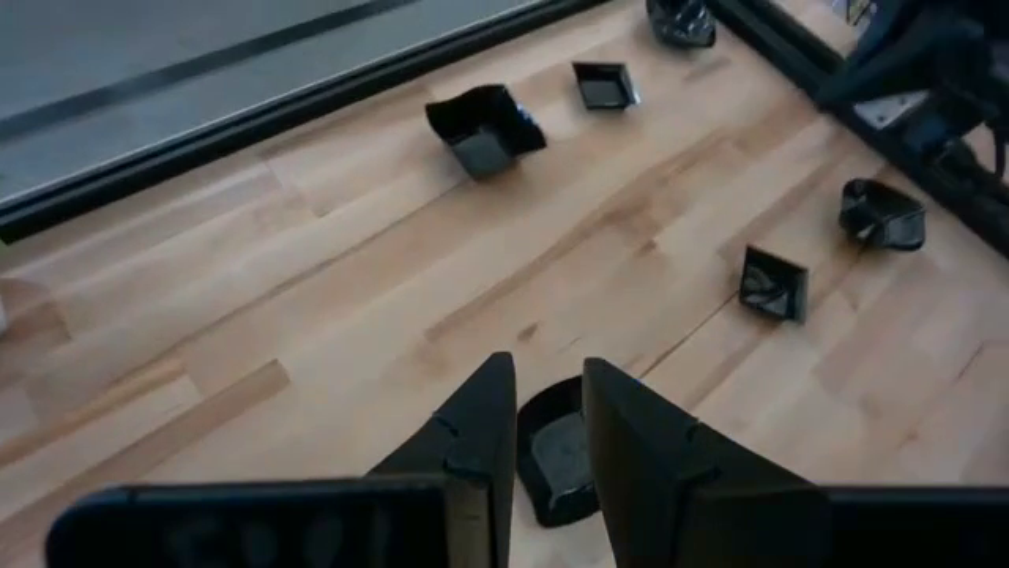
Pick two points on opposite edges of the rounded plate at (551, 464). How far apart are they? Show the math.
Actual size ≈ 9.1 cm
Edge pixels: (544, 388), (563, 524)
Apparent size = √((563 − 544)² + (524 − 388)²) = 137 px
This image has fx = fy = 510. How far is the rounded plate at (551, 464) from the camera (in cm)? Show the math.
Distance = focal length × actual size / apparent size = 510 × 9.1 / 137 = 33.9 cm
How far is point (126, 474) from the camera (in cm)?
31.8
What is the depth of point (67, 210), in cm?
38.0
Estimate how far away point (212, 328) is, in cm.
36.8
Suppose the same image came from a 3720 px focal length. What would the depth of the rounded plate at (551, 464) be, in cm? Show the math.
Distance = focal length × actual size / apparent size = 3720 × 9.1 / 137 = 247.1 cm
